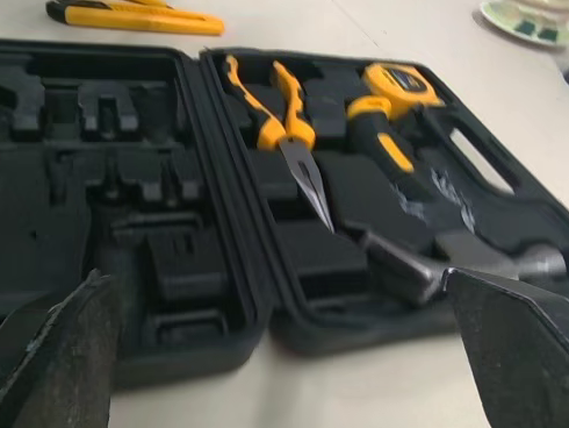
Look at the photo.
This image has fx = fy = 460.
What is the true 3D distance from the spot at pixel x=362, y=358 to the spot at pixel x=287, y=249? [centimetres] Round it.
~5 cm.

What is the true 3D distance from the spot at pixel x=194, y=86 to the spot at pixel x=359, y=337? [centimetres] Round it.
~18 cm.

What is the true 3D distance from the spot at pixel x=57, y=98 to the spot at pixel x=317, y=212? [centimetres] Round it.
~17 cm.

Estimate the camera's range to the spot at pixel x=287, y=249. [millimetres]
~194 mm.

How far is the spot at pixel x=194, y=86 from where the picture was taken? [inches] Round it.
~11 in.

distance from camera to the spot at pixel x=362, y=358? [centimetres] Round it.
~18 cm.

